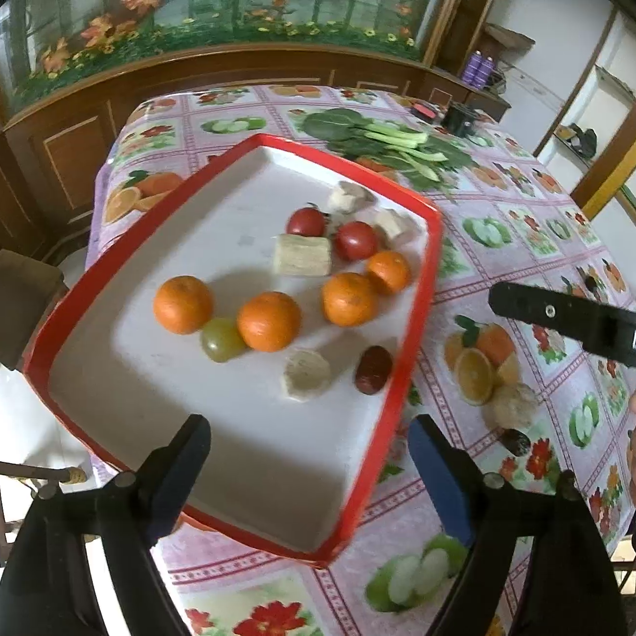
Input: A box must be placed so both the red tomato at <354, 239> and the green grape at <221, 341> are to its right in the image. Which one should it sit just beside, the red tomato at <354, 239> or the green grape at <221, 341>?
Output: the green grape
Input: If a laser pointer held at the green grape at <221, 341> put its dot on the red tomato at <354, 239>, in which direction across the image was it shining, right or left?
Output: right
